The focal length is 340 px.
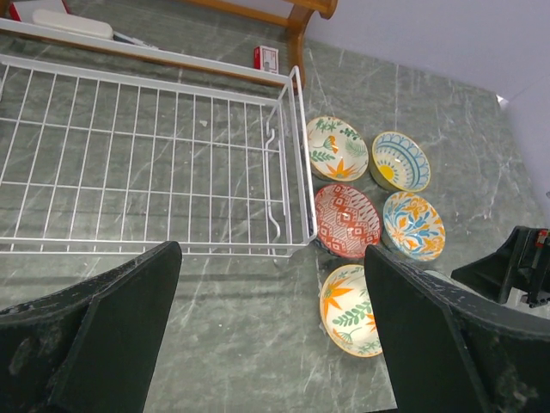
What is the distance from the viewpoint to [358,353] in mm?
428

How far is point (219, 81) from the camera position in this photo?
1.954 feet

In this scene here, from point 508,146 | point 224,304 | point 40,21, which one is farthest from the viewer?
point 508,146

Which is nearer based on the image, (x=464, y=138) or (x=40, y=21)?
(x=40, y=21)

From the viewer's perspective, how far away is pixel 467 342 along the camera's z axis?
0.068m

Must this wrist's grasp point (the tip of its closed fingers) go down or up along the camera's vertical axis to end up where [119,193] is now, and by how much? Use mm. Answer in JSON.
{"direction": "up", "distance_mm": 40}

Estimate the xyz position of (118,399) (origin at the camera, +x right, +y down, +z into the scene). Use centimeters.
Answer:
(-4.4, 5.4, 9.3)

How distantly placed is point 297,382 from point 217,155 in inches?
13.69

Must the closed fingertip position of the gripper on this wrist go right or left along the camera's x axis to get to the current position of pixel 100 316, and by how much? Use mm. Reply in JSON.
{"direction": "left", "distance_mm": 44}

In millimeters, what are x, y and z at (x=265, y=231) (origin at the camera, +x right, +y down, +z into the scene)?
(-12, 33, 509)

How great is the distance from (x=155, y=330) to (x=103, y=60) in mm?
549

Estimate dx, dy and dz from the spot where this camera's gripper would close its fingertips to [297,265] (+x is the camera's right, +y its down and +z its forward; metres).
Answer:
(0.034, 0.066, 0.356)

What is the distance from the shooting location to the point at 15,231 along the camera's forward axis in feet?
1.297

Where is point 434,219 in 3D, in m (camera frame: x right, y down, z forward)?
(0.274, 0.019, 0.572)

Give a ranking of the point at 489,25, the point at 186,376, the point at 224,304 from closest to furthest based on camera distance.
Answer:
the point at 186,376 < the point at 224,304 < the point at 489,25

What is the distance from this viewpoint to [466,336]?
6.9cm

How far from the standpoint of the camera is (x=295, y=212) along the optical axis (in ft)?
1.776

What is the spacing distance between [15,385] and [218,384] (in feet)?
1.287

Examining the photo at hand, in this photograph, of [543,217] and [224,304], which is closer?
[224,304]

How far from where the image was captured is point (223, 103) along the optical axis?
1.899 feet

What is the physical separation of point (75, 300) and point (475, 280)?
49.5 cm

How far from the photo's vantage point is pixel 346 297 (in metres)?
0.499

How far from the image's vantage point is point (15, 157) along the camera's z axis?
16.93 inches

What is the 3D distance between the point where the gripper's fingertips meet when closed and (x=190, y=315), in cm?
32.0

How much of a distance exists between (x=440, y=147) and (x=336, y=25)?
0.345 metres

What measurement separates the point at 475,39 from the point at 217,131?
633mm
